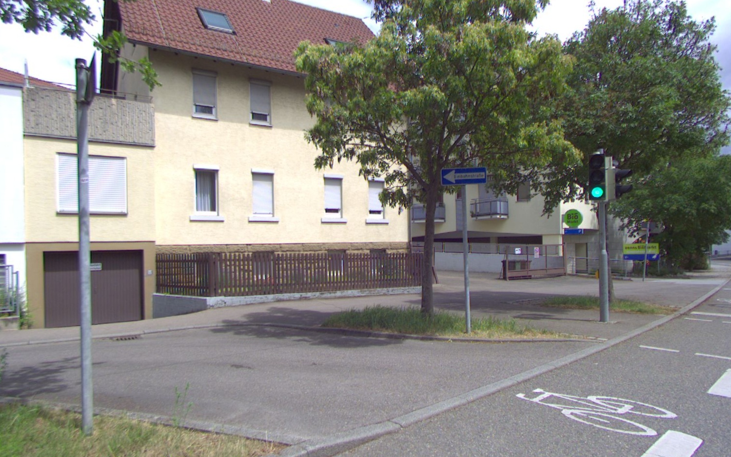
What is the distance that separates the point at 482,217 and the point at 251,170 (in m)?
19.5

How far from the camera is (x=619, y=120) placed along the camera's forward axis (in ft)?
36.6

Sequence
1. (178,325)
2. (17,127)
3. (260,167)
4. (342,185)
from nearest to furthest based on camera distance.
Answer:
(178,325) → (17,127) → (260,167) → (342,185)

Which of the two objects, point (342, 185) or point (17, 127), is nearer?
point (17, 127)

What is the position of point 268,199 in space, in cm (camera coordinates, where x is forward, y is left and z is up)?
(1666, 335, 97)

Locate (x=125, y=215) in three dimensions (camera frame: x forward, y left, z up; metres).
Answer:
(13.59, 6.90, 0.36)

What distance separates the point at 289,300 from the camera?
43.9 feet

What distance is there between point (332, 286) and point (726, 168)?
2765cm

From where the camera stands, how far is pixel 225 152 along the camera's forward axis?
51.7 ft

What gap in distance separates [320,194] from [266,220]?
2.33 m

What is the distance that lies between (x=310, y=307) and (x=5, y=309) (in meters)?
7.34

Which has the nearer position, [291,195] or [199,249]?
[199,249]

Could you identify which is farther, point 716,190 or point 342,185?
point 716,190

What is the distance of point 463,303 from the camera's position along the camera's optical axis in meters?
12.9

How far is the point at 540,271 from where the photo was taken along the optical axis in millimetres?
24775

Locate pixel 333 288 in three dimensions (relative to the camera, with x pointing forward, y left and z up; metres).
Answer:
(14.64, 0.99, -1.78)

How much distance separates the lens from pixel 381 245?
62.7 ft

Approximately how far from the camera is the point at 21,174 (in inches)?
478

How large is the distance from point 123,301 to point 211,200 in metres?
4.16

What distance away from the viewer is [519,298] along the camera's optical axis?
14.4 meters

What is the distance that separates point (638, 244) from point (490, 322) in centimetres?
2658

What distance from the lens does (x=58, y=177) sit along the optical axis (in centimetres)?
1274

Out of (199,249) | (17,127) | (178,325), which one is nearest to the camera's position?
(178,325)
